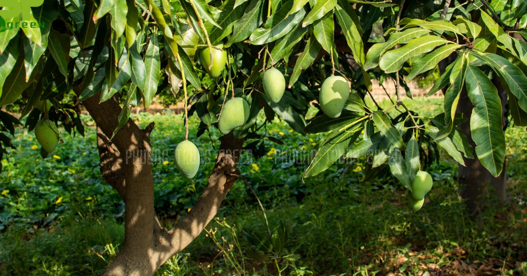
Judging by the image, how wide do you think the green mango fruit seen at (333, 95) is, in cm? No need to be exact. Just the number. 7
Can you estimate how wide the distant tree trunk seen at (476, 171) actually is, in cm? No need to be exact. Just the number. 23
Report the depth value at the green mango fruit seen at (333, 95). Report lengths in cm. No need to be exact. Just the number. 153
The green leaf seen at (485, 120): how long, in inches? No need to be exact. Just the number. 9
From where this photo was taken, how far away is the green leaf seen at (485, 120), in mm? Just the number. 1388
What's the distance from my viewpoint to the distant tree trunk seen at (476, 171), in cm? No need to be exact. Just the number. 315
